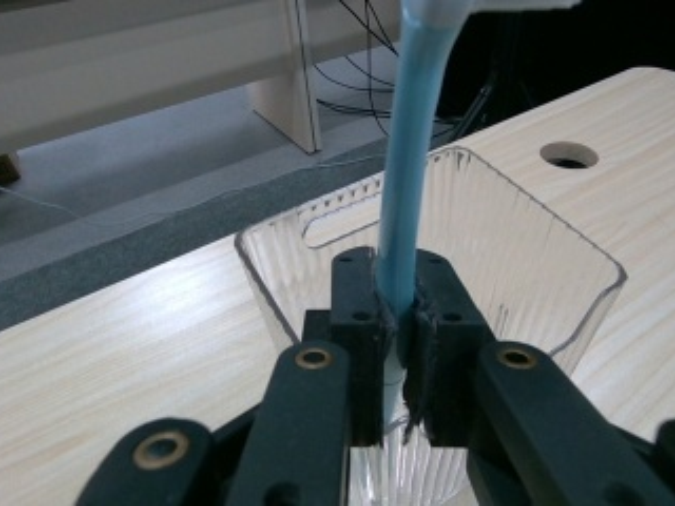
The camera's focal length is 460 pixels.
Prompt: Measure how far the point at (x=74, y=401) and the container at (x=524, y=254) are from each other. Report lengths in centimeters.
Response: 24.6 cm

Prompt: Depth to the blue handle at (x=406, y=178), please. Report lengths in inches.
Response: 3.0 in

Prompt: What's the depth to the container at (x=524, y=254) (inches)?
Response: 7.4 in

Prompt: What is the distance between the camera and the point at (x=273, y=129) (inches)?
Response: 78.5 in

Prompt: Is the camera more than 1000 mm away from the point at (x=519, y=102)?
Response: Yep

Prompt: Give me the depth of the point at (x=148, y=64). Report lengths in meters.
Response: 1.335 m

